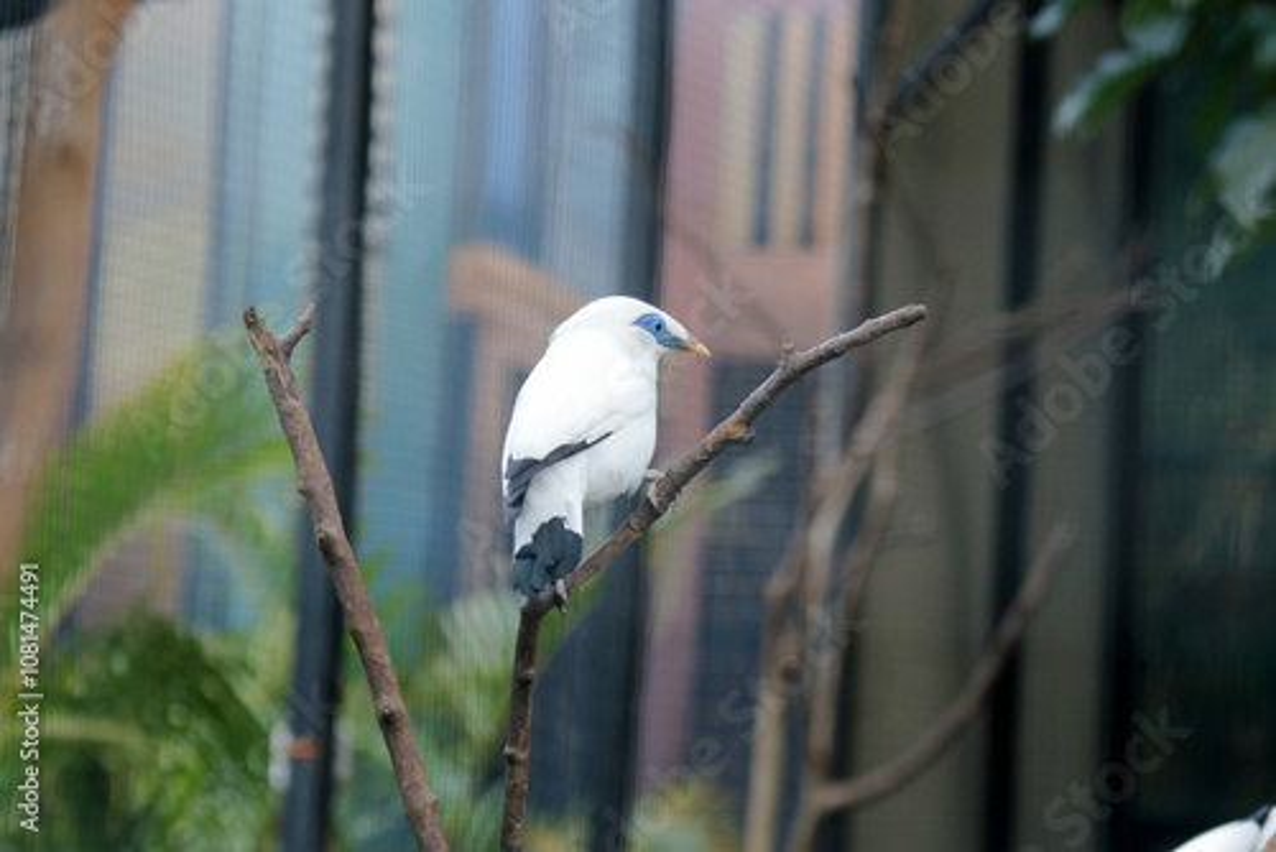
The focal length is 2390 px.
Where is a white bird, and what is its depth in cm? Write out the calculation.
Pixel: (583, 429)
Edge pixels: (516, 587), (636, 299)
Span in the image = sqrt((636 - 516)^2 + (587 - 299)^2) = 312 px
Real span: about 20.0 cm
Depth = focal length * real span / span in the image = 2390 * 20.0 / 312 = 153.2 cm
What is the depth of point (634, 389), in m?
1.547
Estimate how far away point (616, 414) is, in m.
1.540
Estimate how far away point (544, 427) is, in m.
1.512
